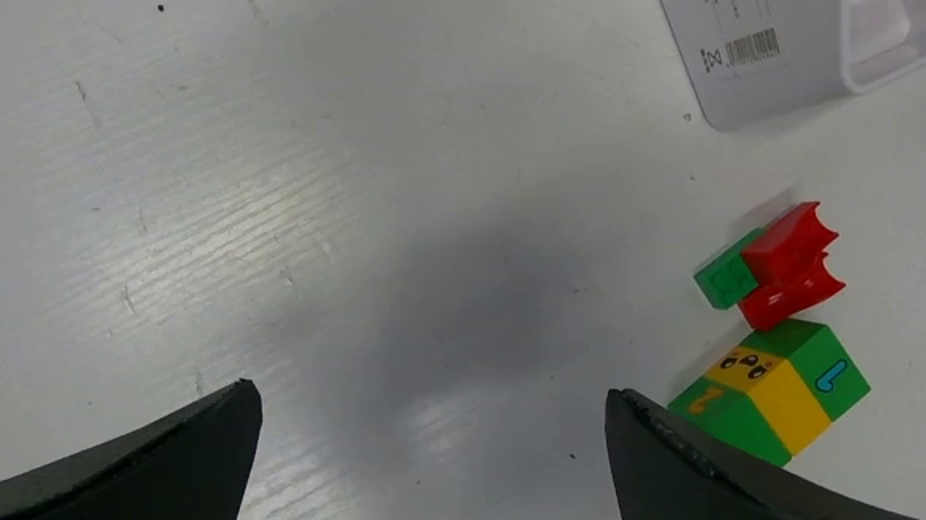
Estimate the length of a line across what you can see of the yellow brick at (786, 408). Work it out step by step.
True span: about 1.8 cm
Edge pixels: (769, 421), (810, 391)
Span in the image = sqrt((810 - 769)^2 + (421 - 391)^2) = 51 px
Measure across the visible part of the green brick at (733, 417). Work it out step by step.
True span: about 3.8 cm
Edge pixels: (683, 392), (781, 441)
Span in the image = sqrt((781 - 683)^2 + (441 - 392)^2) = 110 px
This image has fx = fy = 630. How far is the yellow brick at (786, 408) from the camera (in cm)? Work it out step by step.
Depth = focal length * true span / span in the image = 630 * 1.8 / 51 = 22.2 cm
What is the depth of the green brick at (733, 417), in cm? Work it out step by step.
Depth = focal length * true span / span in the image = 630 * 3.8 / 110 = 21.8 cm
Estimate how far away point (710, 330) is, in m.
0.247
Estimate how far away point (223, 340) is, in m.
0.223
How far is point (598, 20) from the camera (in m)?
0.226
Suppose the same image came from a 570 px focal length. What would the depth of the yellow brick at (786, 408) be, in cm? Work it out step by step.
Depth = focal length * true span / span in the image = 570 * 1.8 / 51 = 20.1 cm
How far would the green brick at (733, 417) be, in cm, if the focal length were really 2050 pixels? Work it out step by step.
Depth = focal length * true span / span in the image = 2050 * 3.8 / 110 = 70.8 cm
